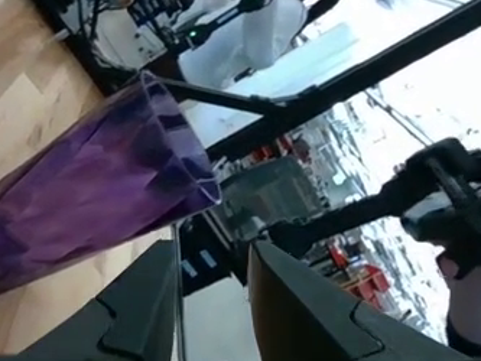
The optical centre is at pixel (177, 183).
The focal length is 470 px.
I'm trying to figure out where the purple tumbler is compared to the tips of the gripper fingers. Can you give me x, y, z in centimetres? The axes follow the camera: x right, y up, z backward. (-4.0, 2.2, -14.3)
